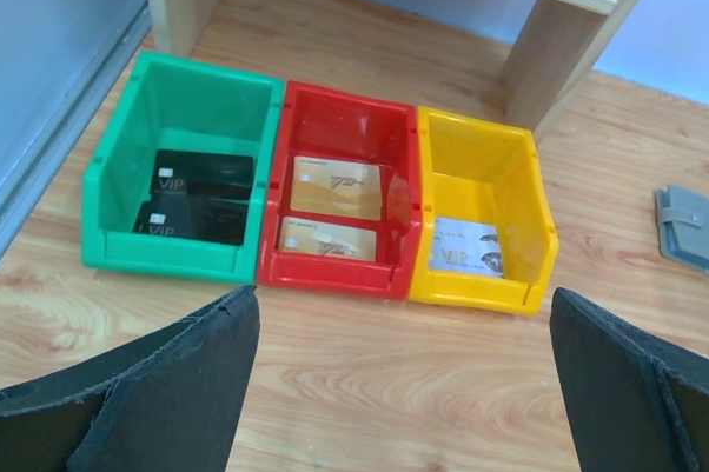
Tell me which is smaller in real life, the red bin @ (342, 126) or the card holder @ (691, 240).
card holder
Is the green bin @ (196, 107) less than 5 centimetres wide? (yes/no)
No
To bring the yellow bin @ (481, 172) to the red bin @ (342, 126), should the robot move it toward the left or the right side of the image?
left
In this image, would the red bin @ (342, 126) be right or left of the green bin @ (196, 107)?
right
